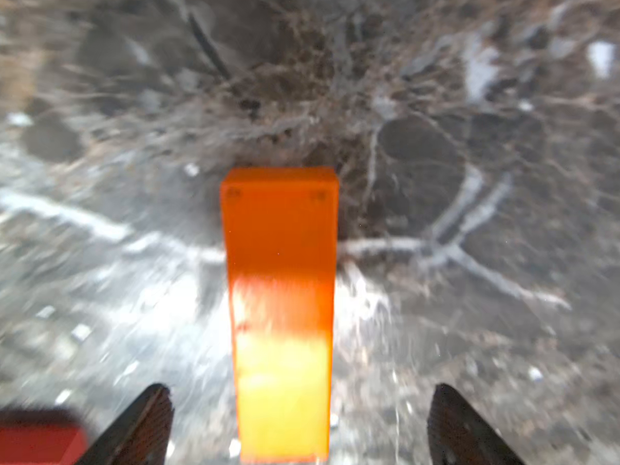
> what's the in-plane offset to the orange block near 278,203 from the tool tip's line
0.2 inches left, 1.9 inches up
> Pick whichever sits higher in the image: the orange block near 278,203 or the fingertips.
The orange block near 278,203
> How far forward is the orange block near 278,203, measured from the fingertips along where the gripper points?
About 0.5 inches
